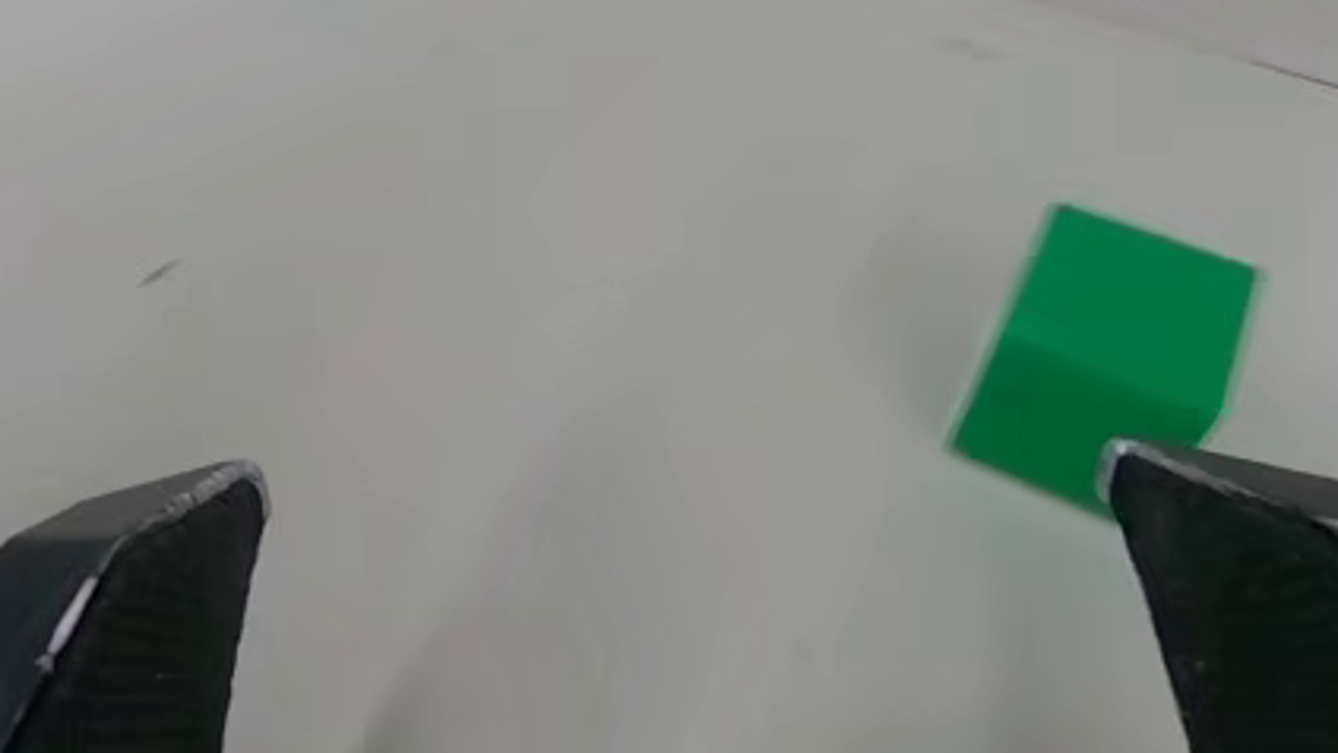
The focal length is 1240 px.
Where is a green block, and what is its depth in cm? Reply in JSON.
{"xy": [1108, 352], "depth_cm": 15.0}
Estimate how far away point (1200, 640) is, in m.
0.089
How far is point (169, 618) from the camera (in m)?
0.081
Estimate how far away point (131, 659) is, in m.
0.073
